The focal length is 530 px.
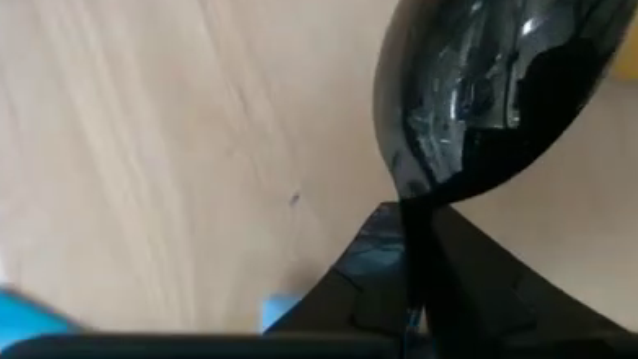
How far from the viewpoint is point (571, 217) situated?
0.373 ft

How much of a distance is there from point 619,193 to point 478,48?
0.052 metres

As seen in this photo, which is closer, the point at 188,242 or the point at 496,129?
the point at 496,129

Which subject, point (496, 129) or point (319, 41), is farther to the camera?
point (319, 41)

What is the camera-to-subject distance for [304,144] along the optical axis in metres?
0.130

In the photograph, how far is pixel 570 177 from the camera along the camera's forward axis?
111mm

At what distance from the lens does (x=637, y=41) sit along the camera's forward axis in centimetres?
9.5

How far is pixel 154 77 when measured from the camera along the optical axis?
13.9 cm

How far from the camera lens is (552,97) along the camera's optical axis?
0.085 metres

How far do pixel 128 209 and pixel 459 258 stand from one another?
105 mm

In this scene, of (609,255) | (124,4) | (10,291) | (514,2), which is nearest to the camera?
(514,2)

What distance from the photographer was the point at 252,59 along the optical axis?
0.129m

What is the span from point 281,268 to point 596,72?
0.090 m

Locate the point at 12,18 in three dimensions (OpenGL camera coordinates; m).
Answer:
(-0.085, 0.045, -0.149)

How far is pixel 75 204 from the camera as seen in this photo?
0.159m

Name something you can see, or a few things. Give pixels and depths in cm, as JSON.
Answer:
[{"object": "dark shiny bowl", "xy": [526, 23], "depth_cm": 8.1}]

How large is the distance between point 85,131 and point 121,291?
4.8 centimetres

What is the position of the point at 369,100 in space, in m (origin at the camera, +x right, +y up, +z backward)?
(0.012, 0.018, -0.122)
